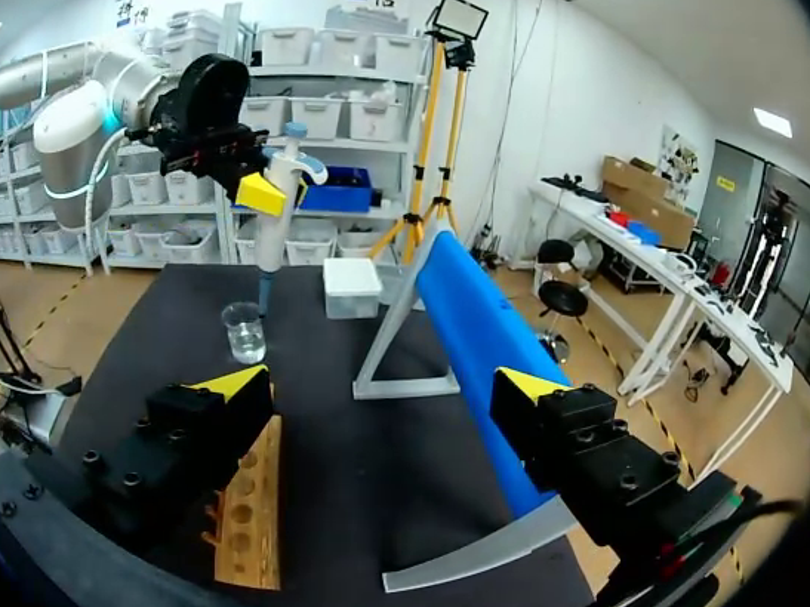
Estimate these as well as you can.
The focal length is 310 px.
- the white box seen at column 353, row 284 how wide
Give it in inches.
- 4.1 in
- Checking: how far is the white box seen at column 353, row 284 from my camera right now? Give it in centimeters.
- 58.9 cm
